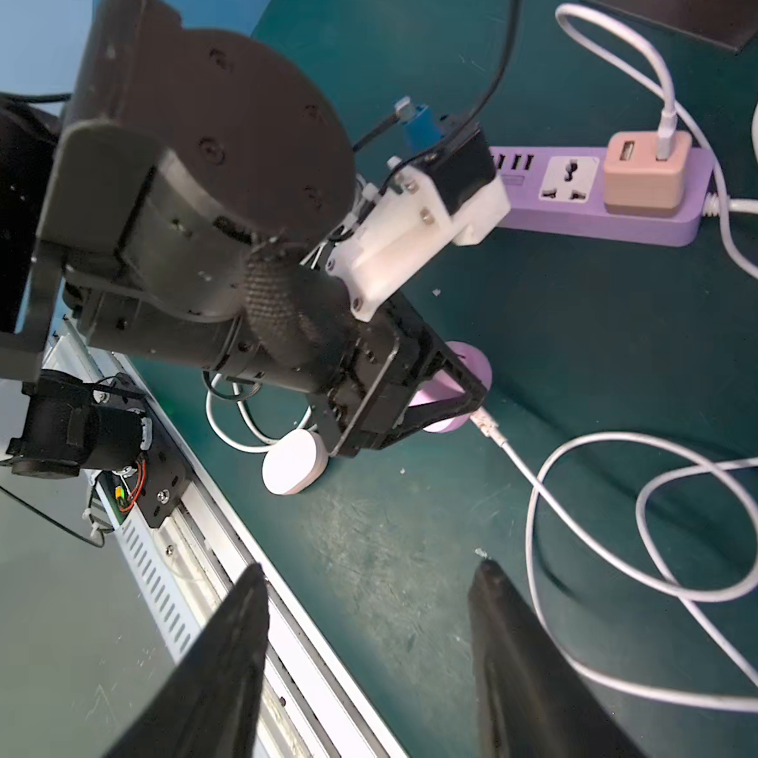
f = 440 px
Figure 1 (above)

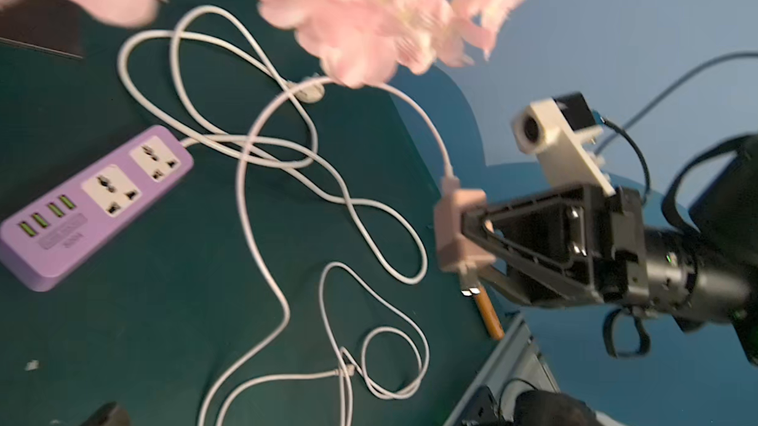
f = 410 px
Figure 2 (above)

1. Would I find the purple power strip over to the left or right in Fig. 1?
right
